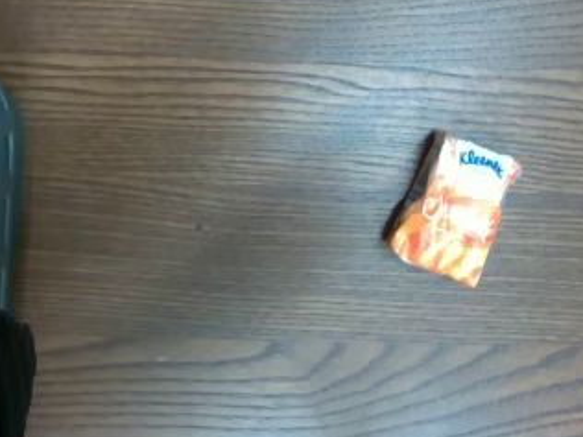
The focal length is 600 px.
[request] Estimate the small orange tissue pack's real width, not how big it looks in the image. Measure in centimeters. Digits only.
[reply] 4.9
[request] How long does the small orange tissue pack measure from end to end in centimeters? Digits only.
[reply] 7.1
